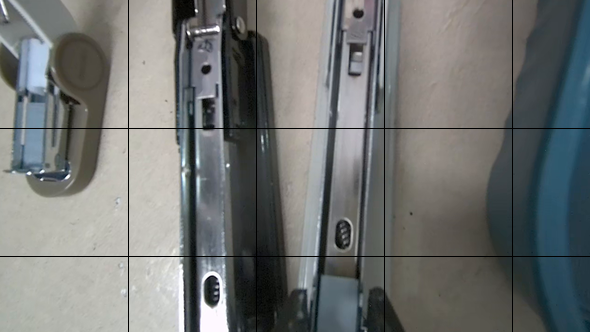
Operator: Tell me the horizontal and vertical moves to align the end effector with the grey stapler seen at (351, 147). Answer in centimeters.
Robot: 0.5 centimetres to the right; 3.7 centimetres up.
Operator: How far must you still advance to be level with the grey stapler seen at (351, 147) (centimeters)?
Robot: 2.9 centimetres.
